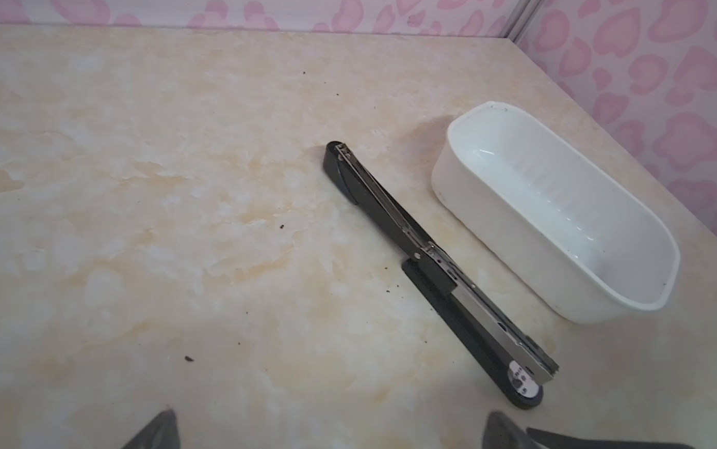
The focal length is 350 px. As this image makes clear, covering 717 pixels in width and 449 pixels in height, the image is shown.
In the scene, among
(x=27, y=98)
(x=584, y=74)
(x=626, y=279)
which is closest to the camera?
(x=27, y=98)

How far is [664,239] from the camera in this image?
0.392 metres

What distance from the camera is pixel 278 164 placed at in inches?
14.26

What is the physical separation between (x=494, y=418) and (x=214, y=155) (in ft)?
1.073

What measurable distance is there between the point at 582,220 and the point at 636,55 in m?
0.393

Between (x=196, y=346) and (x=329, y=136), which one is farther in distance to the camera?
(x=329, y=136)

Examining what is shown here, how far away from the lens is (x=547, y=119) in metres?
0.610

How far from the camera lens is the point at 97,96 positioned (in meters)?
0.334

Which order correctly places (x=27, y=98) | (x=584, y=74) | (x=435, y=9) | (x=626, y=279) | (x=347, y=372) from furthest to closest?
(x=584, y=74) → (x=435, y=9) → (x=626, y=279) → (x=27, y=98) → (x=347, y=372)

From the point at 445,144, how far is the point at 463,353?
19.4cm

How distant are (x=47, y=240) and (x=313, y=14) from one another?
0.481 metres

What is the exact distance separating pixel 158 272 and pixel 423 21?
63.8cm

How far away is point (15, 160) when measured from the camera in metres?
0.268

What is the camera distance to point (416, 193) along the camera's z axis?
40.6 cm

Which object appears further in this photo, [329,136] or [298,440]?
[329,136]

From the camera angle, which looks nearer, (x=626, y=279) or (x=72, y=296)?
(x=72, y=296)

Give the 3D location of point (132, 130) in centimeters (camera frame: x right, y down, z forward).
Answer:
(-22.4, -8.6, 32.4)

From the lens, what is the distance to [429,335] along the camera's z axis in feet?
1.005

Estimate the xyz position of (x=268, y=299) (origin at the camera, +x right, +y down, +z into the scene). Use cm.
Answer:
(-7.5, 5.7, 27.5)

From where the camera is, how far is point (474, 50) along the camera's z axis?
682 mm

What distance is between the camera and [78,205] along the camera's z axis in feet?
0.870

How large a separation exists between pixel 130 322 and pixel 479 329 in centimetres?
27.6

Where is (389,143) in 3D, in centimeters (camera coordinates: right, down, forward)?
(3.6, -9.4, 44.2)
